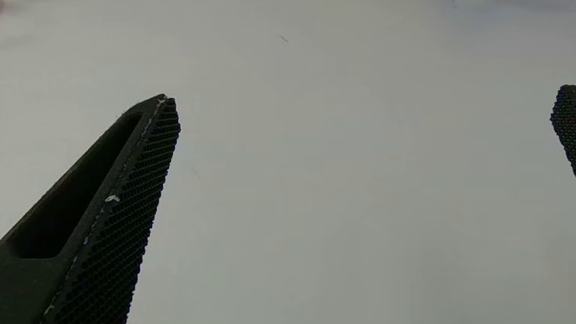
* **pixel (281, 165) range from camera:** 31 centimeters
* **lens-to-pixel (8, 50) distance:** 41 centimeters
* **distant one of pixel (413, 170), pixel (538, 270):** pixel (413, 170)
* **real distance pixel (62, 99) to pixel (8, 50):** 9 centimeters
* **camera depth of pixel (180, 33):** 43 centimeters
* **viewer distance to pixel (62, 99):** 36 centimeters
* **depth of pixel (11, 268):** 8 centimeters
